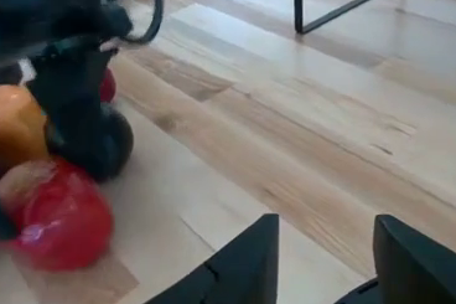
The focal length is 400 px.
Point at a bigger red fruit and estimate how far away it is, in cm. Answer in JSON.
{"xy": [47, 192], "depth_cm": 20.6}
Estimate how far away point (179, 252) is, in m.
0.240
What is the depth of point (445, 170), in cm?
27.3
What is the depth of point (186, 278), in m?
0.069
